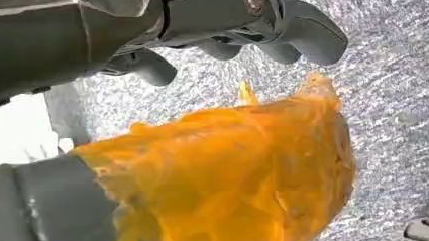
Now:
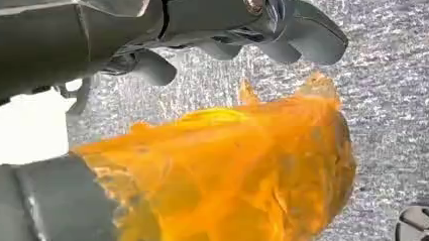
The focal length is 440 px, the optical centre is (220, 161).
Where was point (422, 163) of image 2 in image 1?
[409, 178]
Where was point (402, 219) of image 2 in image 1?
[406, 236]
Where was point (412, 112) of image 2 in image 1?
[386, 133]
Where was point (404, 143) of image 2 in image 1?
[388, 164]
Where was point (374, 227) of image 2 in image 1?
out of view
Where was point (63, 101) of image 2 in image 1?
hidden
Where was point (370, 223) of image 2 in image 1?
out of view
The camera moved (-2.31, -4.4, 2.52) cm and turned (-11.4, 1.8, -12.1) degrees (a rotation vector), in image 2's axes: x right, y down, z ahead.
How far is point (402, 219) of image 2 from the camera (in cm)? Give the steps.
Same point in image 1: (406, 236)
Lens distortion: small
Corrected for the turn = (406, 236) rotated by (11.4, -1.8, 12.1) degrees = (376, 183)
Disparity in y = 183 - 219 = -36 px
Pixels from centre = 183 - 161 = 22 px
Depth = (focal length * move down - pixels from centre * move ahead) / disparity = (440 * (-4.4) - 22 * 2.52) / (-36) = (-1936 - 55.44) / (-36) = -1991.44 / (-36) = 55.3 cm
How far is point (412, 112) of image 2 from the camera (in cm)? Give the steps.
Same point in image 1: (386, 133)
Lens distortion: small
Corrected for the turn = (386, 133) rotated by (11.4, -1.8, 12.1) degrees = (386, 79)
Disparity in y = 79 - 112 = -33 px
Pixels from centre = 79 - 161 = -82 px
Depth = (focal length * move down - pixels from centre * move ahead) / disparity = (440 * (-4.4) - (-82) * 2.52) / (-33) = (-1936 - (-206.64)) / (-33) = -1729.36 / (-33) = 52.4 cm
